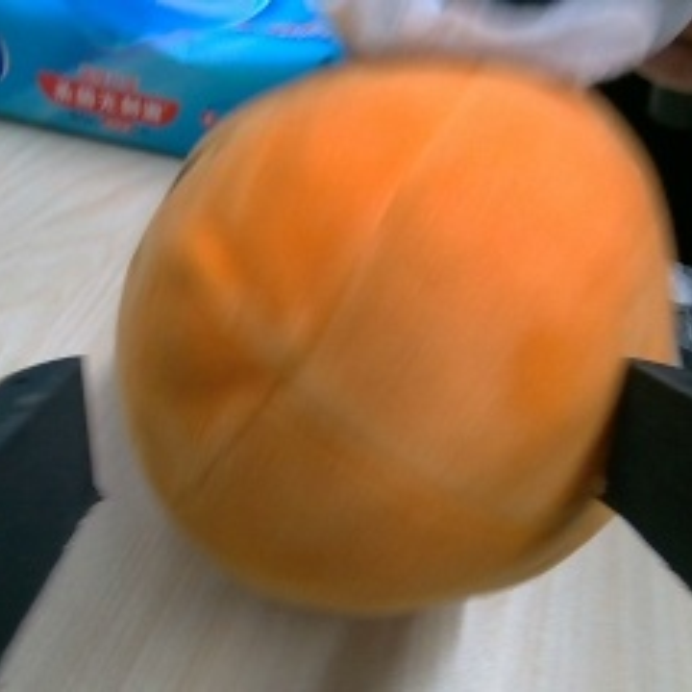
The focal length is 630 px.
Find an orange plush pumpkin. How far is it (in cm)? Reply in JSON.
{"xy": [399, 281], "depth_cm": 9.1}
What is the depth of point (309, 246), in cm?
9.2
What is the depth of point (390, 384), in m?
0.090
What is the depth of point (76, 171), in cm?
27.0
